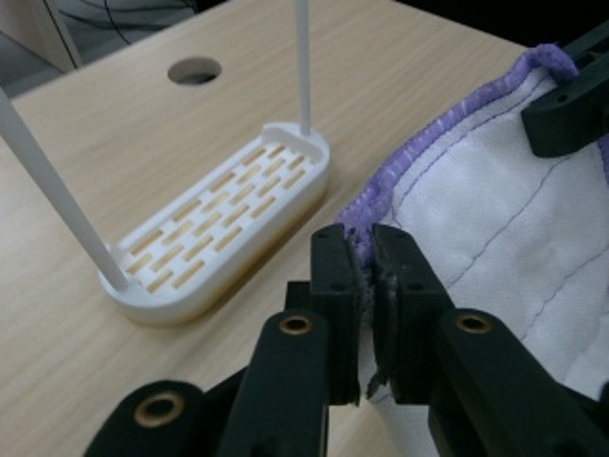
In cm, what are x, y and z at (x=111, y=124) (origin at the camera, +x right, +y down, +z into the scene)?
(-15.4, -8.3, 33.8)

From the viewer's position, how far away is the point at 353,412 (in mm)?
200

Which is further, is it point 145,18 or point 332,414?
point 145,18

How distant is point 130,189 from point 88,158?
0.163 feet

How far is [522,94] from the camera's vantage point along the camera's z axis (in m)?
0.13

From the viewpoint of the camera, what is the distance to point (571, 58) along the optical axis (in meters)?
0.14

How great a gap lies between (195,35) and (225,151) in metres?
0.19

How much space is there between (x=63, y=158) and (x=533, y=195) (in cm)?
31.3

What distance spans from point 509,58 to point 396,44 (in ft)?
0.37

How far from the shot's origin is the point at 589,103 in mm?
124

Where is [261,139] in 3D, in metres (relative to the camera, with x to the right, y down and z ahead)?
(-0.031, -0.064, 0.300)

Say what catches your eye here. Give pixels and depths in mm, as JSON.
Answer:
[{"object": "cloth", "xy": [493, 229], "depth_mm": 127}]

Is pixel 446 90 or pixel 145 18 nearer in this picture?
pixel 446 90

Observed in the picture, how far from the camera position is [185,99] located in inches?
14.13

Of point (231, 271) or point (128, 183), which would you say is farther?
point (128, 183)

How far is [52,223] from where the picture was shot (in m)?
0.27

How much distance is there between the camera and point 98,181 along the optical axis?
0.30 m

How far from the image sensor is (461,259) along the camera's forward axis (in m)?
0.12
